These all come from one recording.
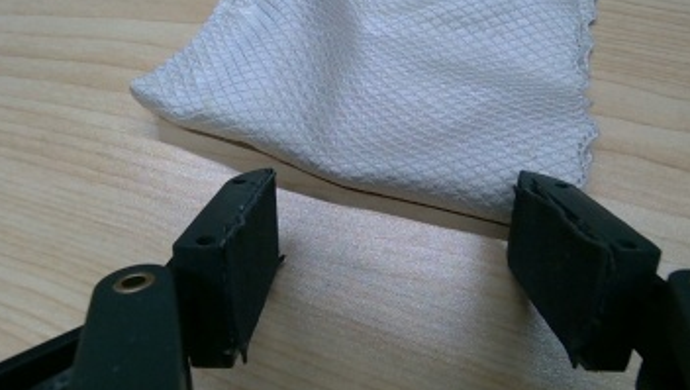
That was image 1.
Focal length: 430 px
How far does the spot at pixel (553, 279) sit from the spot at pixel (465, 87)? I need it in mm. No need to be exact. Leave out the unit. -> 68
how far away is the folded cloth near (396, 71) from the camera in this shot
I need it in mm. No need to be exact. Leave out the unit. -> 130
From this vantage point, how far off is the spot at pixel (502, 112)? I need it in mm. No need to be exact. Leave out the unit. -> 117
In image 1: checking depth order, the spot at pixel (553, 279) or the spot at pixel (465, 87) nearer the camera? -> spot at pixel (553, 279)
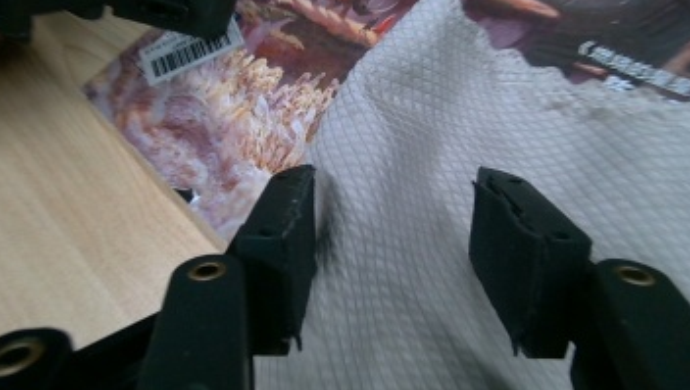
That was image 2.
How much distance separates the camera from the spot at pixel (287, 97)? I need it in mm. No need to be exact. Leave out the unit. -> 159
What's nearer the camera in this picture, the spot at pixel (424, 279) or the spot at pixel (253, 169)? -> spot at pixel (424, 279)
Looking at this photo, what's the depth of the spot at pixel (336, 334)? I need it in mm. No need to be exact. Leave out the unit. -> 95
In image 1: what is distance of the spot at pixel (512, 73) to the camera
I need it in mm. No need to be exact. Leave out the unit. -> 134
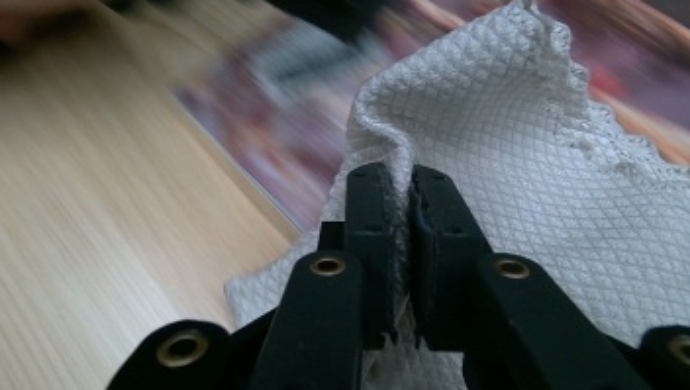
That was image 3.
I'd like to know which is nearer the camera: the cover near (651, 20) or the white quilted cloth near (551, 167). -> white quilted cloth
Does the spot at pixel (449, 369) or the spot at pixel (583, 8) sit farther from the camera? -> spot at pixel (583, 8)
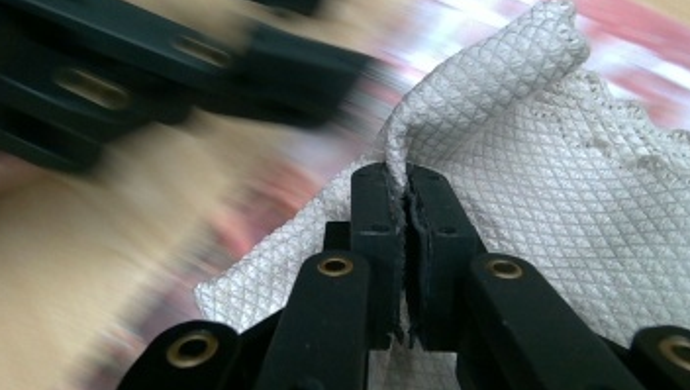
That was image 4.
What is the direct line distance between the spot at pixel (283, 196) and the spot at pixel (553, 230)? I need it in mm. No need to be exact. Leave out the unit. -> 74
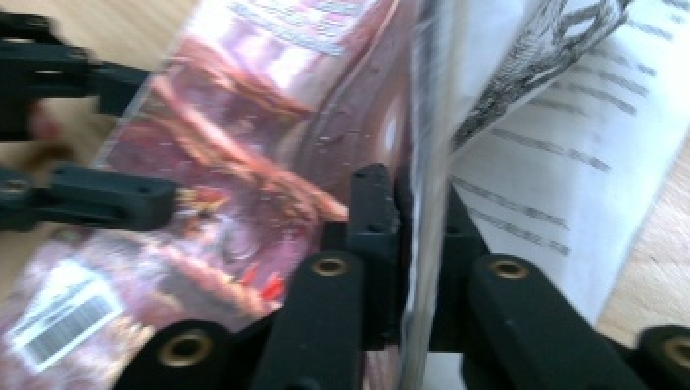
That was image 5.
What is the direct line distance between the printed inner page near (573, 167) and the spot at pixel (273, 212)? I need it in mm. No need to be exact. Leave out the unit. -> 106
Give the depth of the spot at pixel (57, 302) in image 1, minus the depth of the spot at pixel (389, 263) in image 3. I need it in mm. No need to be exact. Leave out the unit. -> 28
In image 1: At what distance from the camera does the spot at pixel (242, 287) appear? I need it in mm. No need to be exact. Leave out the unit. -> 71
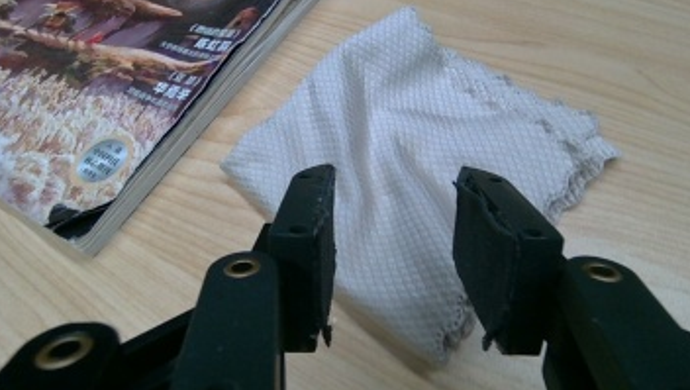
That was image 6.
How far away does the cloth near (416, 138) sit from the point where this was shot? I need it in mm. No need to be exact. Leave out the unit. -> 188
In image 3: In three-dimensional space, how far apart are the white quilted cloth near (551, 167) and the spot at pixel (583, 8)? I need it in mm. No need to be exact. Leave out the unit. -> 77
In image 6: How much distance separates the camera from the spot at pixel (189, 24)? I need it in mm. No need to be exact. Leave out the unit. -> 238
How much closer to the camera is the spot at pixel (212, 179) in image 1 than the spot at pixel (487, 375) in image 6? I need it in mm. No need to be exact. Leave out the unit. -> 23
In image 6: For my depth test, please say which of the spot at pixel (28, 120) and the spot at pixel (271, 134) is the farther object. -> spot at pixel (28, 120)
